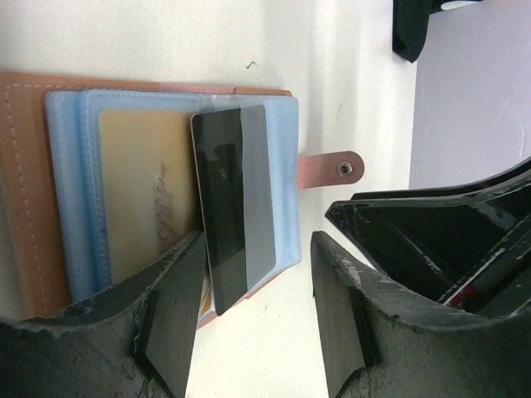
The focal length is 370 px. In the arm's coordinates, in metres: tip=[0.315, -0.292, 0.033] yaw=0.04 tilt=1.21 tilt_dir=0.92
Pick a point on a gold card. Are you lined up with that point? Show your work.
Gold card: pixel (147, 158)
Going straight down, the gripper lands at: (224, 235)
Gap right in the image: about -0.040 m
Gap up in the image: about 0.033 m
Image right, in the arm's axes = (cos(yaw), sin(yaw)) = (cos(0.04), sin(0.04)) = (0.999, 0.040)
Image up, in the arm's axes = (-sin(yaw), cos(yaw)) = (-0.040, 0.999)
Move = gap right * image right + gap up * image up = -0.040 * (0.999, 0.040) + 0.033 * (-0.040, 0.999) = (-0.041, 0.031) m
Goal = tip + move = (0.315, -0.292) + (-0.041, 0.031) = (0.274, -0.261) m
Distance to move = sqrt((-0.041)^2 + 0.031^2) = 0.051 m
Lined up (within 0.02 m)? 0.051 >= 0.02, so no
